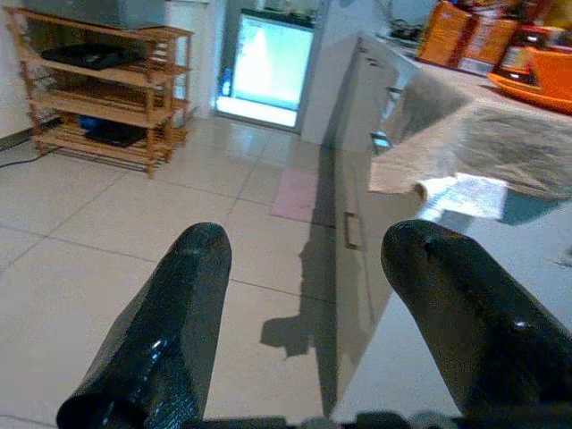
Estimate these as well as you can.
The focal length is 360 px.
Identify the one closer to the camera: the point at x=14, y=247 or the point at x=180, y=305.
The point at x=180, y=305
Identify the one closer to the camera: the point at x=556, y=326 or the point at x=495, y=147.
The point at x=556, y=326
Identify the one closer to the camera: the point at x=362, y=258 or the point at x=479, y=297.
The point at x=479, y=297
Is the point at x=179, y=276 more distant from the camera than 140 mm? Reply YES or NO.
NO
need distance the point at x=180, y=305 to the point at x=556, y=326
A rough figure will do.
64 mm
